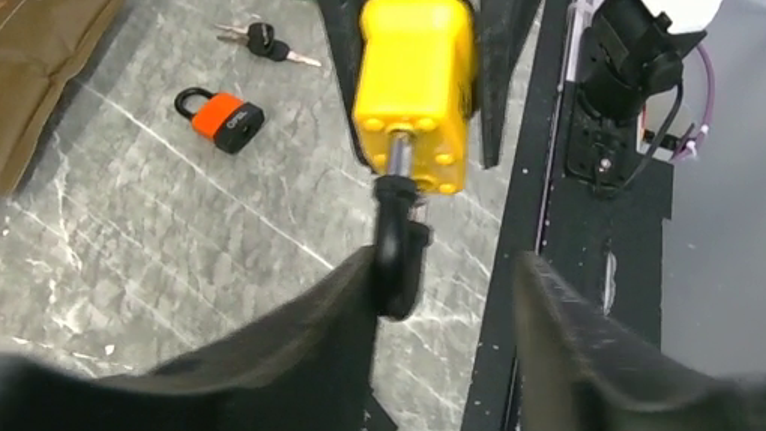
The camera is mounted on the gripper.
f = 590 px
Measured across, the small orange padlock at pixel 229,120 comes to 4.2 cm.
The actual length of the small orange padlock at pixel 229,120 is close to 7.7 cm.
Of the small orange padlock at pixel 229,120 and the yellow padlock at pixel 416,84, the one with the larger depth is the small orange padlock.
